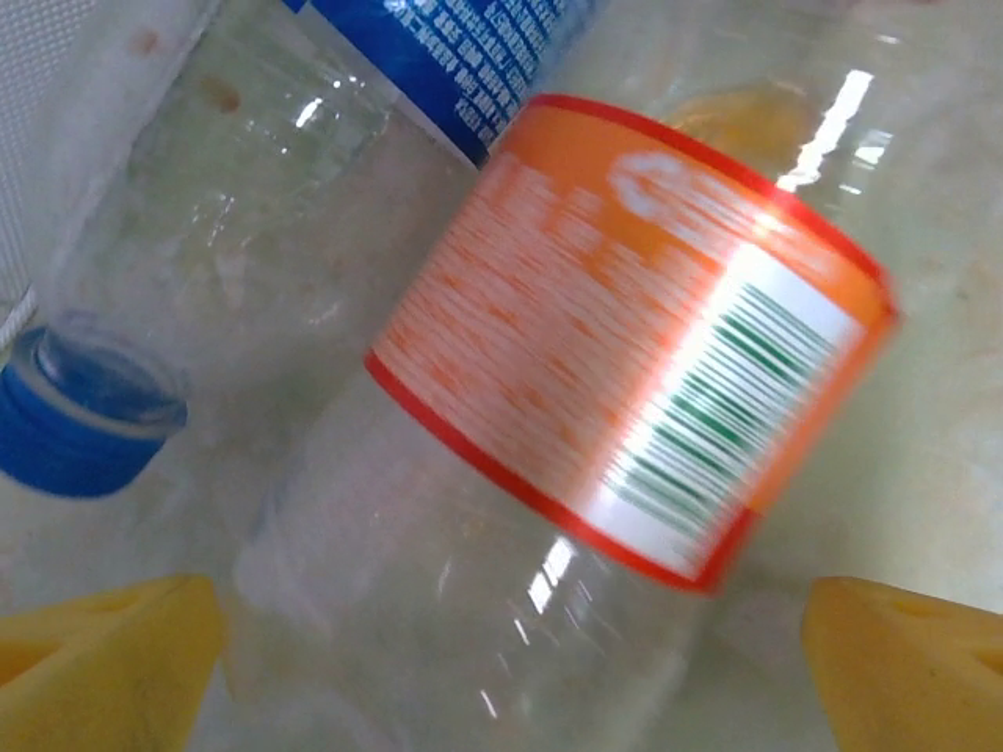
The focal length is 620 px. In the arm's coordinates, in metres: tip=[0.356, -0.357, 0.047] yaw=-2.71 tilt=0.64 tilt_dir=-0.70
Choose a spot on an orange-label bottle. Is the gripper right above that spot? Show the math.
Orange-label bottle: at (632, 332)
Where the gripper would land: (551, 535)
Gap right in the image ~ 0.022 m
Gap up in the image ~ 0.032 m
Image right, in the arm's axes = (cos(yaw), sin(yaw)) = (cos(-2.71), sin(-2.71)) = (-0.908, -0.418)
Image up, in the arm's axes = (-sin(yaw), cos(yaw)) = (0.418, -0.908)
Move = gap right * image right + gap up * image up = 0.022 * (-0.908, -0.418) + 0.032 * (0.418, -0.908) = (-0.007, -0.038) m
Goal = tip + move = (0.356, -0.357) + (-0.007, -0.038) = (0.349, -0.395) m
Length of the move = sqrt((-0.007)**2 + (-0.038)**2) = 0.039 m
Lined up (within 0.02 m)? 0.039 >= 0.02, so no
